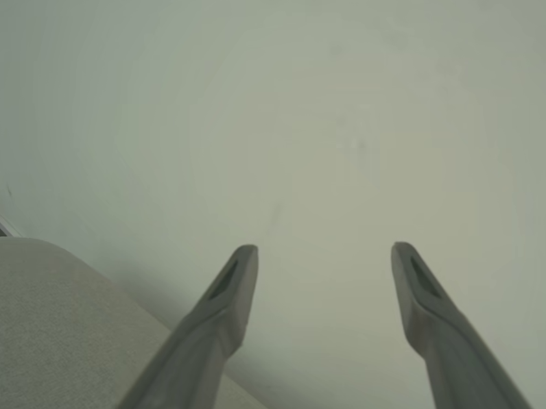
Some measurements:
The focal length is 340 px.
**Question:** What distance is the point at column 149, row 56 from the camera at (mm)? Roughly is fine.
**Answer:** About 536 millimeters

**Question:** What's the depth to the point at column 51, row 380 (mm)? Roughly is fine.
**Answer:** About 302 millimeters

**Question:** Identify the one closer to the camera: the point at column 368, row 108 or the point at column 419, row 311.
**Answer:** The point at column 419, row 311

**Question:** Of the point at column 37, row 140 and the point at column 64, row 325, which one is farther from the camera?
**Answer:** The point at column 37, row 140

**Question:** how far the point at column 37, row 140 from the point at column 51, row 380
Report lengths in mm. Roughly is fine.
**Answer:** About 668 millimeters

